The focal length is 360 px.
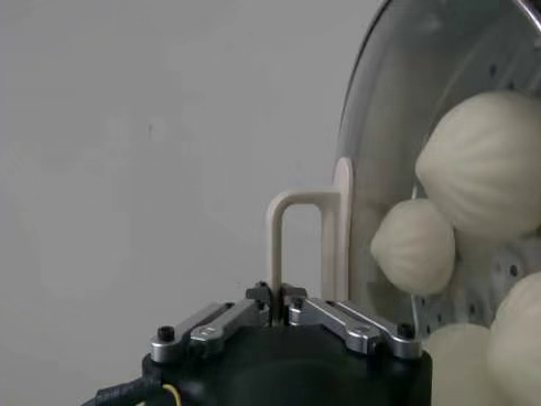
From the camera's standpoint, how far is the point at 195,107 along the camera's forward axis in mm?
528

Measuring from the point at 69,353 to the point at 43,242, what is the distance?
6.87 inches

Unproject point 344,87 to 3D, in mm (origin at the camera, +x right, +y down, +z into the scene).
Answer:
(107, -168, 534)

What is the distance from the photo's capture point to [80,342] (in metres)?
0.534

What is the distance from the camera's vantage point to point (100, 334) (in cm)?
53.6

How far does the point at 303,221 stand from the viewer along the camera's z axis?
0.541m

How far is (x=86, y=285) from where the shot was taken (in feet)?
1.739

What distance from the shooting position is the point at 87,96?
516 millimetres

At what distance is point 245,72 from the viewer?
20.81 inches

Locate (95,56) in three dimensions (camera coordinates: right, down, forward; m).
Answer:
(-0.255, -0.212, 0.515)

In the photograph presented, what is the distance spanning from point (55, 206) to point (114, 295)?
0.157 meters

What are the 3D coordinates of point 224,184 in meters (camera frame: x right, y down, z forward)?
(-0.069, -0.027, 0.535)

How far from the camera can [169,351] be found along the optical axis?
0.147 meters

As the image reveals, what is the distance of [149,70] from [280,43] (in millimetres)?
195

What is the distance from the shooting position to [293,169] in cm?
53.7

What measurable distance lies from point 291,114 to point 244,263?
0.757 feet

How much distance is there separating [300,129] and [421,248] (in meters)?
0.308

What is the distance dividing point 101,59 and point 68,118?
3.90 inches
